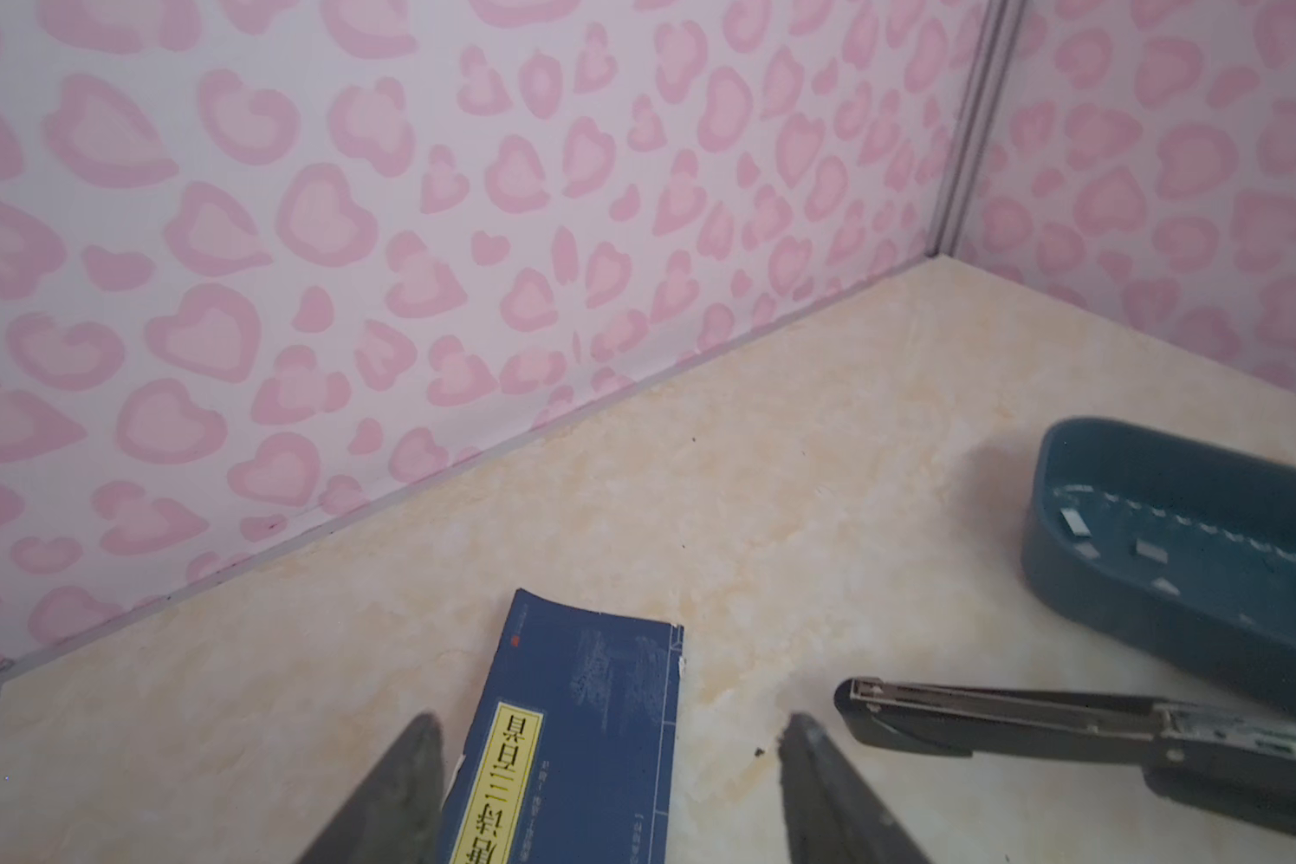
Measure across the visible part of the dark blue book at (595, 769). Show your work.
Real span ≈ 12.7 cm
Edge pixels: (463, 757), (671, 776)
Apparent span = √((671 − 463)² + (776 − 757)²) = 209 px
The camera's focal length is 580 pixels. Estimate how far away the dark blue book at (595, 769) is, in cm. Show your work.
Distance from the camera = focal length × real span ÷ apparent span = 580 × 12.7 ÷ 209 = 35.2 cm
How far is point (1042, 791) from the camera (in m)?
0.340
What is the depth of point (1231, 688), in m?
0.369
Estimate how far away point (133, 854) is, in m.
0.356
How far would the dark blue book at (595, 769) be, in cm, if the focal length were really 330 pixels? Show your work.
Distance from the camera = focal length × real span ÷ apparent span = 330 × 12.7 ÷ 209 = 20.1 cm
